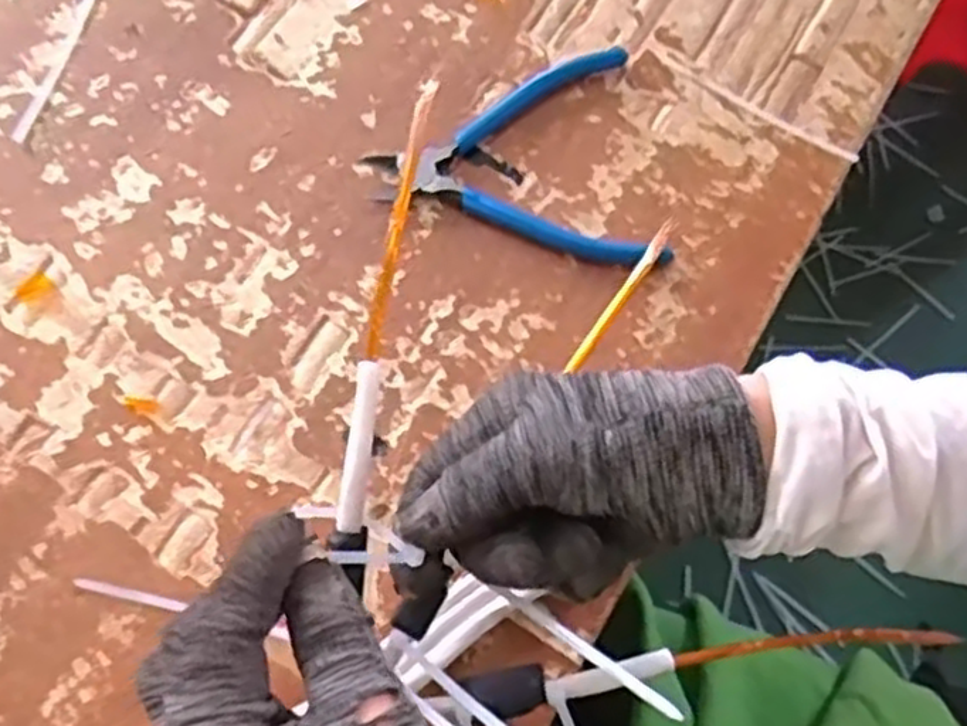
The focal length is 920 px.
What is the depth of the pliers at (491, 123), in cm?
45.8
